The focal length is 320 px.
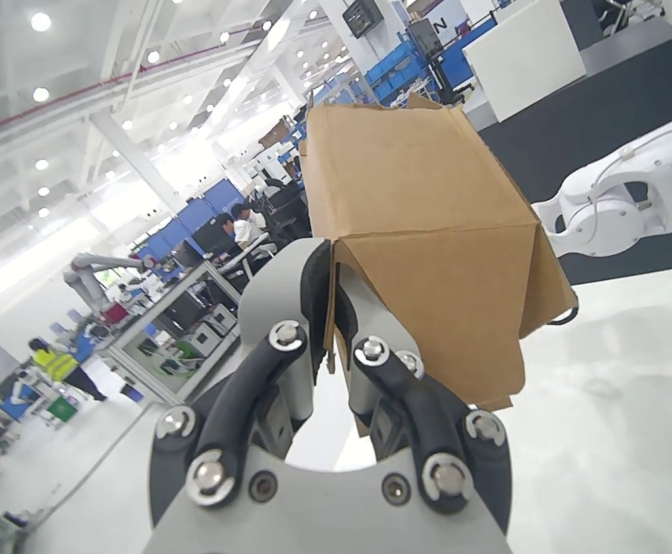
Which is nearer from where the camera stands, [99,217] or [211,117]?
[99,217]

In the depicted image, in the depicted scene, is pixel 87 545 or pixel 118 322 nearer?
pixel 87 545

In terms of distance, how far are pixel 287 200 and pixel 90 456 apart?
4121 millimetres

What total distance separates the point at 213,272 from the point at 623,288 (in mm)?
3200

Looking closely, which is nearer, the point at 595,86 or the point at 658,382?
the point at 658,382

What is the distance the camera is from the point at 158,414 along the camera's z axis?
316.3 cm

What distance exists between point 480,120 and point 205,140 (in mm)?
10148

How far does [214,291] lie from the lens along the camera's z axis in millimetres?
3441

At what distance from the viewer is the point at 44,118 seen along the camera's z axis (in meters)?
6.656

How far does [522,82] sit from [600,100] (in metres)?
0.209

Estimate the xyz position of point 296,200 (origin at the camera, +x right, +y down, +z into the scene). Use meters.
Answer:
(-0.599, -1.166, 4.710)

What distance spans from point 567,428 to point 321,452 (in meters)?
1.393

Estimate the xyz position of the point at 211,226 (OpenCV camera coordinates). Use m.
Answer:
(-1.293, -0.519, 3.193)

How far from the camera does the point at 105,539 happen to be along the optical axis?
2.036 m

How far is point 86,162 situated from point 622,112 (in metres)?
10.613

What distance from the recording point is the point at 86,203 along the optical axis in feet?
26.273

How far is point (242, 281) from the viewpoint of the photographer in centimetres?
345.8

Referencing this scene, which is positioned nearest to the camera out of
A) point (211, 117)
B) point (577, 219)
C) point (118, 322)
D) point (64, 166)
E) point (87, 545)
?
point (577, 219)

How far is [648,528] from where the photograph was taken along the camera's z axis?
311 mm

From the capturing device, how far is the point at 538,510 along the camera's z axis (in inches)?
15.55

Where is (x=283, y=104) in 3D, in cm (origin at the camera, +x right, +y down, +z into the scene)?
(-168.2, -557.8, 984.8)

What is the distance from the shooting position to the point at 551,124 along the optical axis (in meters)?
0.894

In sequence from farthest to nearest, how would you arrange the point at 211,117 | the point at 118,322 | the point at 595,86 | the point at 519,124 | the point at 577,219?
the point at 211,117 > the point at 118,322 > the point at 519,124 > the point at 595,86 > the point at 577,219
